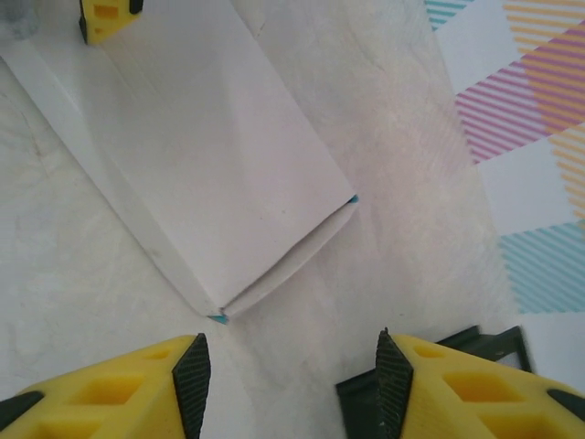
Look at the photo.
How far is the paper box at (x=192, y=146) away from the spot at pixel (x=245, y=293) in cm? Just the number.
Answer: 9.4
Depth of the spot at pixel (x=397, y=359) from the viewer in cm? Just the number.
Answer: 7.9
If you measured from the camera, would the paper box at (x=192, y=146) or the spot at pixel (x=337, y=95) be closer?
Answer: paper box at (x=192, y=146)
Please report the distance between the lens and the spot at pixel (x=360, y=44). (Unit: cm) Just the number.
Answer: 36.3
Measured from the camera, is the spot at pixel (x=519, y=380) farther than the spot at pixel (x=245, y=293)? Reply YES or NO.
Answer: NO
